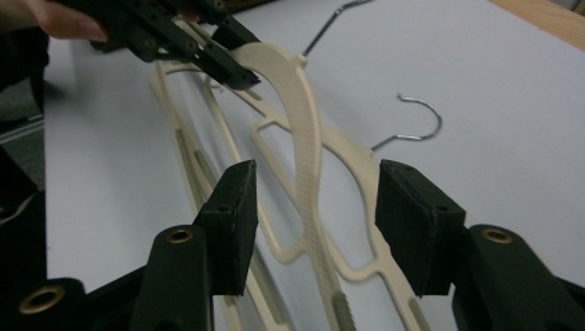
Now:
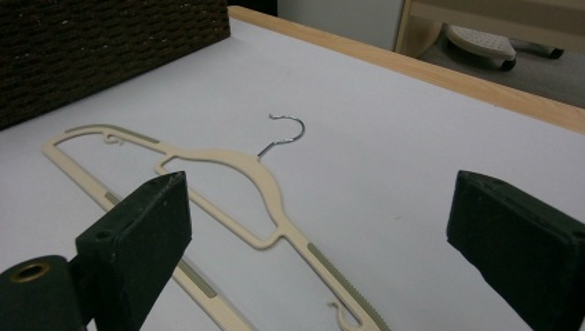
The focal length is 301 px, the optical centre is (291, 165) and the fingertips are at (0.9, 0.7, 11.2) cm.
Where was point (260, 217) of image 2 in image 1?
[357, 236]
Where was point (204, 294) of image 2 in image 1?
[273, 319]
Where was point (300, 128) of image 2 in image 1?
[434, 124]
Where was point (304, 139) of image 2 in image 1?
[435, 140]
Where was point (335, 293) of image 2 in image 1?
out of view
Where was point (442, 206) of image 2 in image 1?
out of view
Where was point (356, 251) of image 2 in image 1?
out of view
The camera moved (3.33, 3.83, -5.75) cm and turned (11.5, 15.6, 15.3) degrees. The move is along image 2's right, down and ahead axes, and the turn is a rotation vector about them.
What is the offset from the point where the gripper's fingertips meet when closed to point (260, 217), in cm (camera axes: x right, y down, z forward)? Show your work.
Same point in image 1: (357, 236)
Lens distortion: small
With the camera's turn undone = (357, 236) rotated by (-11.5, -15.6, -15.3) degrees = (301, 290)
Shift in y = 290 − 217 = 73 px
Pixels from centre = 290 − 165 = 125 px
Depth = (focal length × move down − pixels from centre × move ahead) / shift = (301 × 3.83 − 125 × (-5.75)) / 73 = (1152.83 − (-718.75)) / 73 = 1871.58 / 73 = 25.6 cm
Right of the camera = (x − centre x) × depth / focal length = (260 − 291) × 25.6 / 301 = -2.6 cm
Down from the camera = (y − centre y) × depth / focal length = (217 − 165) × 25.6 / 301 = 4.4 cm
Offset = (right, down, depth) − fingertips = (-2.6, 4.4, 25.6) − (0.9, 0.7, 11.2) = (-3.5, 3.7, 14.4) cm
Between the fingers? no
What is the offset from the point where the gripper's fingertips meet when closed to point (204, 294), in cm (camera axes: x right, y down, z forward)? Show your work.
Same point in image 1: (273, 319)
Lens distortion: small
With the camera's turn undone = (273, 319) rotated by (-11.5, -15.6, -15.3) degrees = (239, 424)
Shift in y = 424 − 294 = 130 px
Pixels from centre = 424 − 165 = 259 px
Depth = (focal length × move down − pixels from centre × move ahead) / shift = (301 × 3.83 − 259 × (-5.75)) / 130 = (1152.83 − (-1489.25)) / 130 = 2642.08 / 130 = 20.3 cm
Right of the camera = (x − centre x) × depth / focal length = (204 − 291) × 20.3 / 301 = -5.9 cm
Down from the camera = (y − centre y) × depth / focal length = (294 − 165) × 20.3 / 301 = 8.7 cm
Offset = (right, down, depth) − fingertips = (-5.9, 8.7, 20.3) − (0.9, 0.7, 11.2) = (-6.8, 8.0, 9.1) cm
Between the fingers? no
